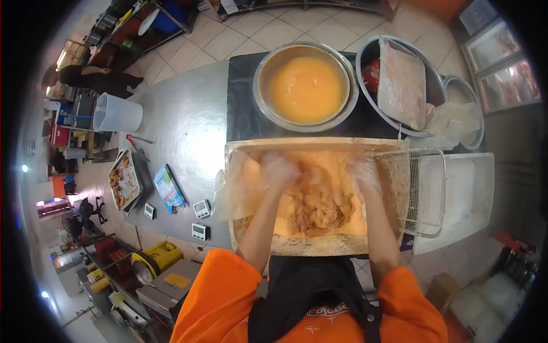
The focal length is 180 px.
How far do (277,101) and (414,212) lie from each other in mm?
539

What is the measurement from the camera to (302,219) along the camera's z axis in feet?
1.80

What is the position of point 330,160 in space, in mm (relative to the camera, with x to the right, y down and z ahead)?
(156, -60, 560)

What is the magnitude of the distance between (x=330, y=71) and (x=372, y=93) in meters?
0.15

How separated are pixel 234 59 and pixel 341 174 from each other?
61.4 cm

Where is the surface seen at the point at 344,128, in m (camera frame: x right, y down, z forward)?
(0.214, -0.174, 0.574)

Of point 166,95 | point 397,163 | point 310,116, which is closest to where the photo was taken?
point 397,163

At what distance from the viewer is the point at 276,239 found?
54.6 centimetres

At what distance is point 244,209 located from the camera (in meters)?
0.51

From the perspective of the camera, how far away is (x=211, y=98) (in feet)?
2.05

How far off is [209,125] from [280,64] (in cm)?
36.2

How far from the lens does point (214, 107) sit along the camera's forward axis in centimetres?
62.6

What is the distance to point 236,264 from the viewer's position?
0.33 meters

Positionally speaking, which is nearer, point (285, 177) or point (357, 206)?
point (285, 177)

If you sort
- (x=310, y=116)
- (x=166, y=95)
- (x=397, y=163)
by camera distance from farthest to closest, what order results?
(x=166, y=95), (x=310, y=116), (x=397, y=163)

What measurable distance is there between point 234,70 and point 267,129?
0.963 ft

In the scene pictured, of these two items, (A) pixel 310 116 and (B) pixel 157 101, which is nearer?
(A) pixel 310 116

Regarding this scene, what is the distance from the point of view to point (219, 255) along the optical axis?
33.5 centimetres

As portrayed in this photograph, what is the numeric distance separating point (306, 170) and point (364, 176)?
0.653 feet

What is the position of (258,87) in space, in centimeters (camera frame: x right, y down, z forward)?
(-7.5, -27.3, 47.4)

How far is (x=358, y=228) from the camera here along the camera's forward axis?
55.0 cm

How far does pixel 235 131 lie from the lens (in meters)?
0.62

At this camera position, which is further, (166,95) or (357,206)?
(166,95)
